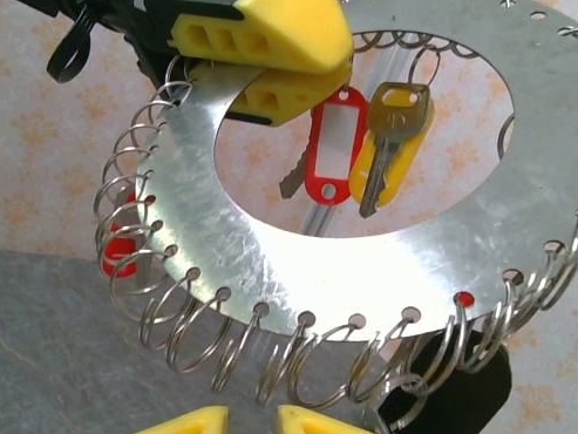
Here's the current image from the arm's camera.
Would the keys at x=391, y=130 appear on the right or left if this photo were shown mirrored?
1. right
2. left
2. left
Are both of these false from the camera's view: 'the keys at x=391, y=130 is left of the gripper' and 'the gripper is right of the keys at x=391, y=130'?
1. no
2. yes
2. yes
